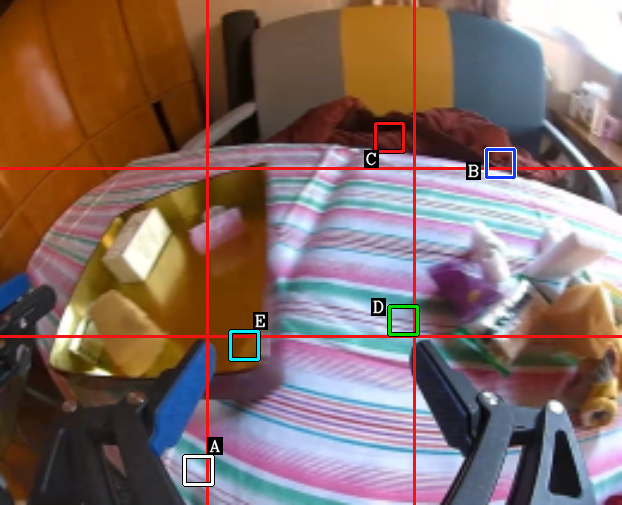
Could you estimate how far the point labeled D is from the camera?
Roughly 21 cm from the viewpoint.
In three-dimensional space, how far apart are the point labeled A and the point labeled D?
Around 21 cm.
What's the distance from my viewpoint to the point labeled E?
I'd estimate 22 cm.
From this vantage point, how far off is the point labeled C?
49 cm or so.
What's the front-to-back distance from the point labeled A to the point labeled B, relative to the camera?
I'd say 28 cm.
